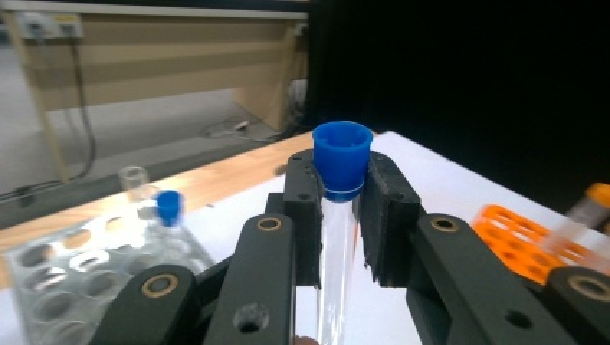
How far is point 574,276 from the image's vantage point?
0.060m

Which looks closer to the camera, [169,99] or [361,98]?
[361,98]

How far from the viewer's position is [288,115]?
198.1 centimetres

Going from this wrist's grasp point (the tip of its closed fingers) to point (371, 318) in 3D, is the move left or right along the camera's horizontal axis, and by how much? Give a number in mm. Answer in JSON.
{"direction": "right", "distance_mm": 51}

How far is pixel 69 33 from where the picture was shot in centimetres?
111.8

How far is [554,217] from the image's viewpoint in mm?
447

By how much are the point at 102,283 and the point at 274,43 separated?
5.614ft

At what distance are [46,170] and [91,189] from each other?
27.7 cm

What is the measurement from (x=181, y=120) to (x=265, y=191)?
1.808 metres

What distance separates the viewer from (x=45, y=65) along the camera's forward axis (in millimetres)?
1129

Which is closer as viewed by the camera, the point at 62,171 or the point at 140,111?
the point at 62,171

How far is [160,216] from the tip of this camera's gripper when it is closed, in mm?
122

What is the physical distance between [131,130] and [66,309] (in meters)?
1.900

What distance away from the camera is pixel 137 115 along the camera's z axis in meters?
1.984

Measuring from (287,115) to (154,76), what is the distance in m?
0.809

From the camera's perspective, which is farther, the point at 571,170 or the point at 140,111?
the point at 140,111

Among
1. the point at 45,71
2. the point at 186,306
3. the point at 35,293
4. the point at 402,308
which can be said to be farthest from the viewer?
the point at 45,71

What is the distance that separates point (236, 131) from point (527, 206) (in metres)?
1.720

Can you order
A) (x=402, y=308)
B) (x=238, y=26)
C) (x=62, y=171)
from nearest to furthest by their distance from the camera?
1. (x=402, y=308)
2. (x=62, y=171)
3. (x=238, y=26)

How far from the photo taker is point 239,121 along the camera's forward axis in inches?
82.42

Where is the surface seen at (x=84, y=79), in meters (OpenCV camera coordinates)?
(-0.875, -0.369, 1.230)

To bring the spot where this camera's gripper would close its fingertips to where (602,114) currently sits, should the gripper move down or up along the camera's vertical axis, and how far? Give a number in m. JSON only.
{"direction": "up", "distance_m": 0.156}

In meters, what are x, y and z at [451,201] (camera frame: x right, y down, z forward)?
(0.210, 0.042, 0.446)

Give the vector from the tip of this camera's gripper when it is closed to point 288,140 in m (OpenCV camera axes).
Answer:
(-0.039, -0.062, 0.464)

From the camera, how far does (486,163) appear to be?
3.519ft

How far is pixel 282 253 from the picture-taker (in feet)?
0.205

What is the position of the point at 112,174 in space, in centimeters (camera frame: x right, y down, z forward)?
(-90.1, 1.0, 146.1)
